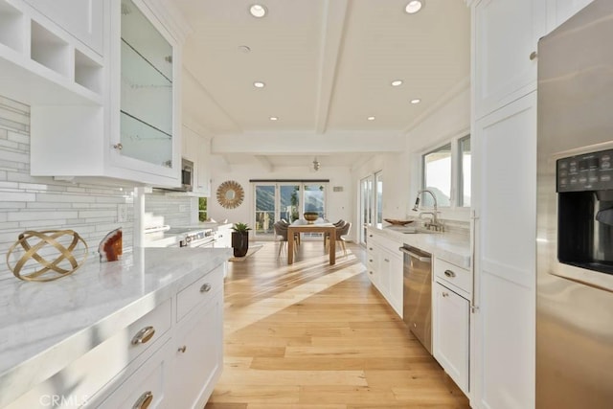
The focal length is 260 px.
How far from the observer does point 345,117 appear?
148 inches

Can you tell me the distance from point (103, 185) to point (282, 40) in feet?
5.25

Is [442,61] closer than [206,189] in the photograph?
Yes

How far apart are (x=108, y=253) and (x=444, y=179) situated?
349 centimetres

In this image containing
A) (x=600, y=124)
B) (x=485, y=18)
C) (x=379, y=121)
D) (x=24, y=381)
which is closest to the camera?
(x=24, y=381)

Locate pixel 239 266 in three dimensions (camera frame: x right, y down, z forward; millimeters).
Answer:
(-1247, 1166, 4875)

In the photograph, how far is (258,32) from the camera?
191cm

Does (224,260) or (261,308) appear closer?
(224,260)

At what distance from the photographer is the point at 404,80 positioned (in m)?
2.64

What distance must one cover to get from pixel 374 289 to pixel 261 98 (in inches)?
114

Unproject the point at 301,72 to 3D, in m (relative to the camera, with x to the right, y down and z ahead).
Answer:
(-0.05, -1.26, 2.49)

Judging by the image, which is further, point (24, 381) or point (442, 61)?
point (442, 61)

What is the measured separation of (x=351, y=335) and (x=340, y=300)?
840mm

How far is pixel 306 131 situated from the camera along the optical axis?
444 cm

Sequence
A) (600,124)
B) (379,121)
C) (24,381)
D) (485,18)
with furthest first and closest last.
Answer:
1. (379,121)
2. (485,18)
3. (600,124)
4. (24,381)

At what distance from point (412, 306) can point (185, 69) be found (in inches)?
118

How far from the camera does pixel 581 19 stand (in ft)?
2.56

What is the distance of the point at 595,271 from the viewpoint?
744mm

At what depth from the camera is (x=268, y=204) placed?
9.03 meters

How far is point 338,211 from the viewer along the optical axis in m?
8.96

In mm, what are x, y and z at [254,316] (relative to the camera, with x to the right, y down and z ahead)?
(-550, 1181, 2744)

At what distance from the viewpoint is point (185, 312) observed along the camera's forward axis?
1.17 m

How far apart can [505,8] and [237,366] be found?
8.76 feet
